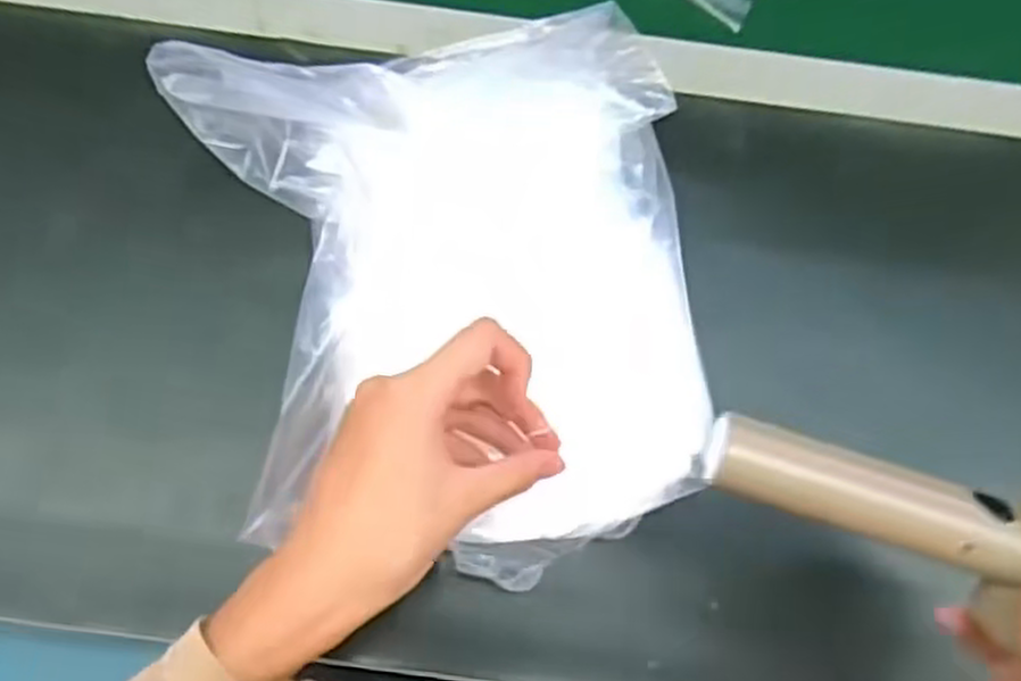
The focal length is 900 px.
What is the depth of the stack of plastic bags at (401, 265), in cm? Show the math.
Edges: (520, 25), (517, 591)
Real size ≈ 25.5 cm
Size in pixels = √((520 − 517)² + (591 − 25)²) = 566 px
Distance = focal length × real size ÷ size in pixels = 900 × 25.5 ÷ 566 = 40.5 cm
